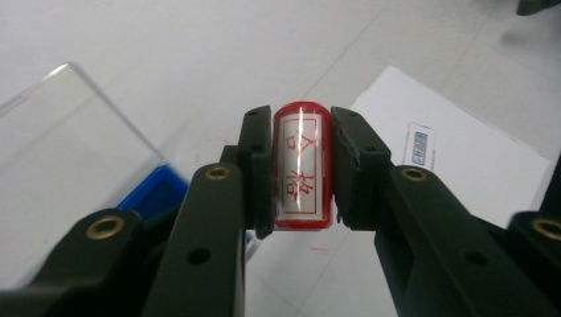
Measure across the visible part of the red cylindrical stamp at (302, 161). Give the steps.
Real size ≈ 4.6 cm
Opposite edges: (302, 102), (302, 229)
Apparent size = 229 − 102 = 127 px
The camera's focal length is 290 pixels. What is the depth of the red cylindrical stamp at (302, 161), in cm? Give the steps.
Depth = focal length × real size / apparent size = 290 × 4.6 / 127 = 10.5 cm
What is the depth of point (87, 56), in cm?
25.4
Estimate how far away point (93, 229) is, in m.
0.060
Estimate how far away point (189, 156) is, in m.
0.222
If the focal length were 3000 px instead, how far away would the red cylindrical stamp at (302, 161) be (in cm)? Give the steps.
Depth = focal length × real size / apparent size = 3000 × 4.6 / 127 = 108.7 cm
